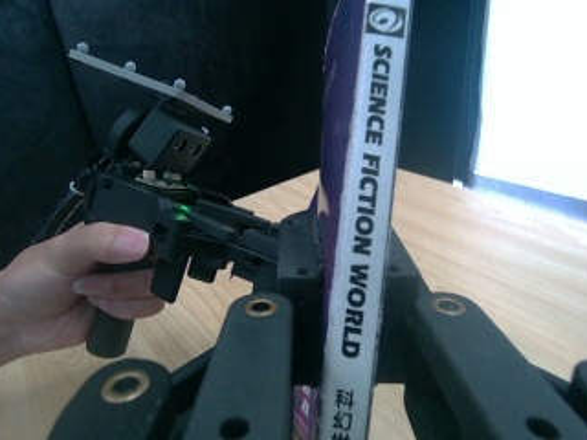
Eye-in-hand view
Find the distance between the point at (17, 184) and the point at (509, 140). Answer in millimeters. 1811 millimeters
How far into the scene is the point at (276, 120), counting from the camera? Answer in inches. 56.3 inches
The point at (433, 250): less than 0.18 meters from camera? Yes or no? No
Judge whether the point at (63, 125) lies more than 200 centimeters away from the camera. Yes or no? No
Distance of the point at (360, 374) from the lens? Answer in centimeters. 6.2 centimeters
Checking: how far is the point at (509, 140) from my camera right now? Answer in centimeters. 172.3 centimeters
